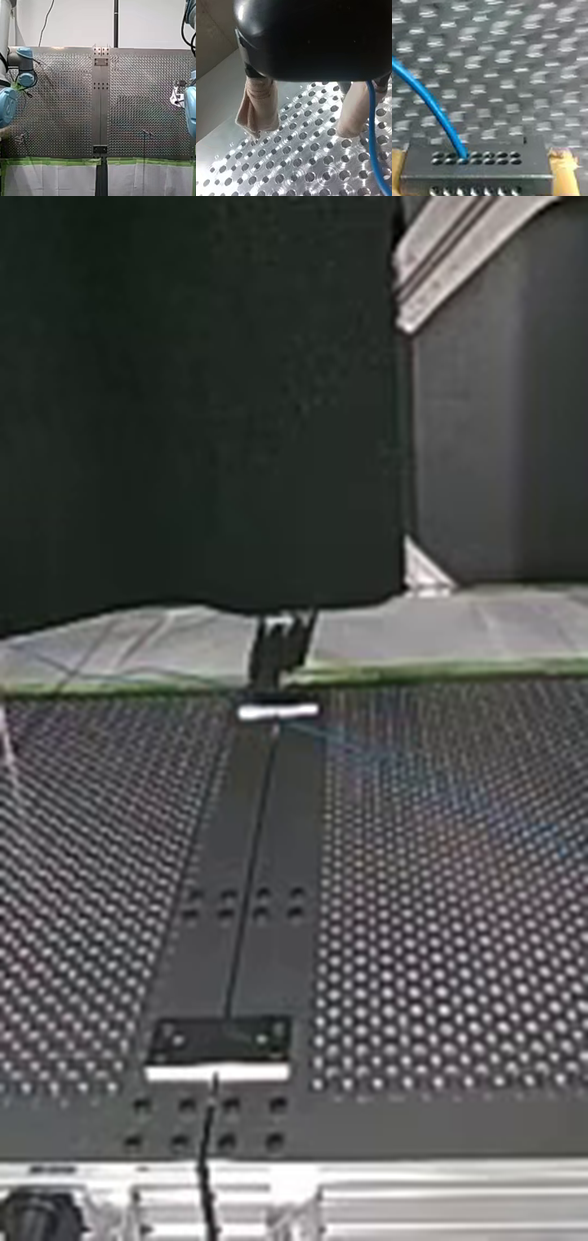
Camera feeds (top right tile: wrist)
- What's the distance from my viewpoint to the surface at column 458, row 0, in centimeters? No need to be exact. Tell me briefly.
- I'd estimate 25 cm.
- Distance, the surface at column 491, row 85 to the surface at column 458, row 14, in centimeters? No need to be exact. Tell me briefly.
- Roughly 5 cm.
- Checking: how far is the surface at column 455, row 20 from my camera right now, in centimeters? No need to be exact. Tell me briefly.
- About 26 cm from the camera.
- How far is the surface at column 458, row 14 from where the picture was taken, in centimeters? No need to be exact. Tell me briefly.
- The depth is 25 cm.
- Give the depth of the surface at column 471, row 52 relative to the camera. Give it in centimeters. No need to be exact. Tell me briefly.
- It's about 27 cm away.
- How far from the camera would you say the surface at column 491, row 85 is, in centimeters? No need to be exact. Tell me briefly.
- That's 28 cm.
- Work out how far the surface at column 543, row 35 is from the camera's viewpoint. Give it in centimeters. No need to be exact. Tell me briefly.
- I'd say 26 cm.
